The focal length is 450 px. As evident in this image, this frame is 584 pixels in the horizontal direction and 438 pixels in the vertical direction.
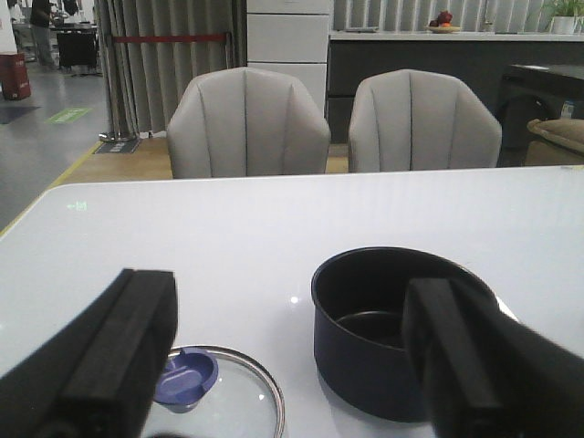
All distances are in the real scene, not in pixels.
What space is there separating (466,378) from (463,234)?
693mm

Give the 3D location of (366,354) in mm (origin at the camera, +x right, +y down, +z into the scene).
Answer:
(59, 126, 363)

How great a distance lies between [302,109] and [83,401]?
132.9cm

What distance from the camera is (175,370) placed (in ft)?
1.24

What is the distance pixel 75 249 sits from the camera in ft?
2.15

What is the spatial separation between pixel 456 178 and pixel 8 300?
0.83 m

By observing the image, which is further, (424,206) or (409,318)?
(424,206)

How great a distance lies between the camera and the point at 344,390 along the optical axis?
40.1 centimetres

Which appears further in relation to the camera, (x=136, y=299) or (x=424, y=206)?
(x=424, y=206)

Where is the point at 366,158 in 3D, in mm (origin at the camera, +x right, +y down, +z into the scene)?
(224, -123, 1362)

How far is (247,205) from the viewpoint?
0.82m

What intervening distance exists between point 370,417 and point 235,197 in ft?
1.74

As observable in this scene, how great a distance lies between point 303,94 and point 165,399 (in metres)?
1.15

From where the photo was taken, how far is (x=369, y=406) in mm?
390

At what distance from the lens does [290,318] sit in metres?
0.52

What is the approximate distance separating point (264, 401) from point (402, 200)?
0.54 metres

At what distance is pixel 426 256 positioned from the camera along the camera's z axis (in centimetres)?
47.0

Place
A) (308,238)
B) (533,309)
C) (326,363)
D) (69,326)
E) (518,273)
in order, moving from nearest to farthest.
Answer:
(69,326)
(326,363)
(533,309)
(518,273)
(308,238)

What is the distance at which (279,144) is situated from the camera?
1405mm

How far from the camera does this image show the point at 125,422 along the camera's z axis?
0.08 metres

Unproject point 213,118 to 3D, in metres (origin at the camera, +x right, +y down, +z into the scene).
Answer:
(-0.240, -0.245, 1.362)

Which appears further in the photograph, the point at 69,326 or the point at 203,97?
the point at 203,97

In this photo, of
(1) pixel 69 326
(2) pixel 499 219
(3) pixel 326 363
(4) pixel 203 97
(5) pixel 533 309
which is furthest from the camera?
(4) pixel 203 97
